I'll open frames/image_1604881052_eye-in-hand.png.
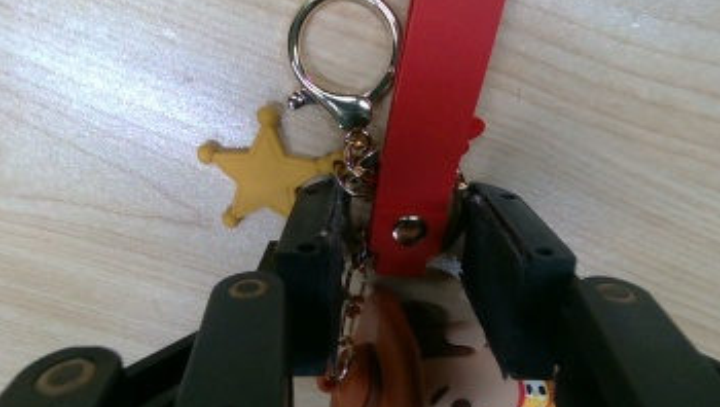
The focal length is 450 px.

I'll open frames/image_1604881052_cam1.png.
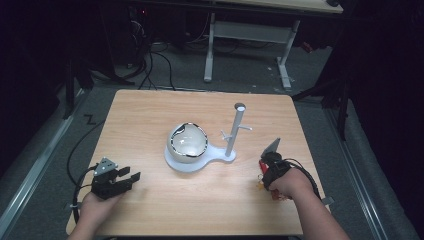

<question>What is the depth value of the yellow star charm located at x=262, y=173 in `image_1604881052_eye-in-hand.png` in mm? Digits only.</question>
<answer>103</answer>
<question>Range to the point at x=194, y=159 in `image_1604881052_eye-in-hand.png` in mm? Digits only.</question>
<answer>103</answer>
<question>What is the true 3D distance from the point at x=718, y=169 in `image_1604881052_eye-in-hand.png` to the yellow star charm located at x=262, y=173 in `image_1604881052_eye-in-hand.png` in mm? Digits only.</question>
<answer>106</answer>
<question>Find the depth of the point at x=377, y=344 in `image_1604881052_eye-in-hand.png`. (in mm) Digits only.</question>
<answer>85</answer>
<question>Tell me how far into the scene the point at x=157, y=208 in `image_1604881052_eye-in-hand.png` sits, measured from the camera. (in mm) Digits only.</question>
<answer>108</answer>
